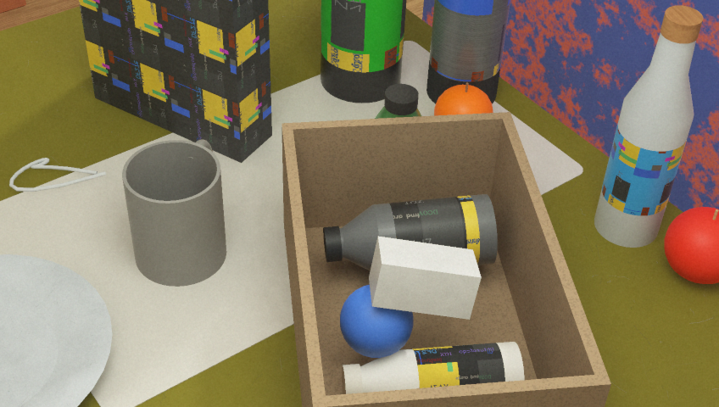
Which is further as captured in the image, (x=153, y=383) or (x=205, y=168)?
(x=205, y=168)

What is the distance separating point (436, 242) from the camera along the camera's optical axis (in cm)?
88.5

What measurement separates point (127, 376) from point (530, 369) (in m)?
0.326

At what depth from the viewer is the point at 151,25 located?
1.004 meters

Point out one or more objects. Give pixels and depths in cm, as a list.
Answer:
- ball (373, 326): 79.1 cm
- bottle (436, 368): 80.7 cm

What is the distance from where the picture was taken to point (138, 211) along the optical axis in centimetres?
87.7

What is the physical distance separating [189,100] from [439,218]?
0.983 ft

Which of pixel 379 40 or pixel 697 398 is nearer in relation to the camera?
pixel 697 398

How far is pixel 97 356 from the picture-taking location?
0.843m

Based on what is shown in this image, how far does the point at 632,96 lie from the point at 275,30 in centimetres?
47.7

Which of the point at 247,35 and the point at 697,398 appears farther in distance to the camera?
the point at 247,35

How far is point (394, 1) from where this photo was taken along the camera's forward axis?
1.061 meters

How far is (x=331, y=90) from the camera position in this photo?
3.727 ft

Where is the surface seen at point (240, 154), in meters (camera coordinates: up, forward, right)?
(0.048, 1.044, -0.117)

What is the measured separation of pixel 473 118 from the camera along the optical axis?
3.022ft

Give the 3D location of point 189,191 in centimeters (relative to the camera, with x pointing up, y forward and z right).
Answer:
(1.1, 95.6, -15.3)

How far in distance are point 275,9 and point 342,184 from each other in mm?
389

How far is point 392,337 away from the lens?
795mm
